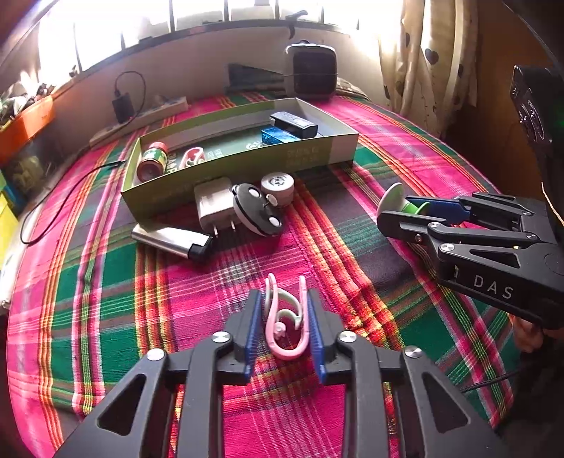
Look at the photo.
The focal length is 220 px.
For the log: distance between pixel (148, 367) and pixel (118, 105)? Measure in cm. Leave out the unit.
53.5

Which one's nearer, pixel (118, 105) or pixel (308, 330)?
pixel (308, 330)

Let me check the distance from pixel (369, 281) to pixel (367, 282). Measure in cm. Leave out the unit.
0.2

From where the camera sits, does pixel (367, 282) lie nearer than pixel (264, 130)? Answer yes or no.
yes

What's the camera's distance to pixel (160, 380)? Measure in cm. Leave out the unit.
5.2

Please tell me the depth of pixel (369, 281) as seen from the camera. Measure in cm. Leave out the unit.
13.5

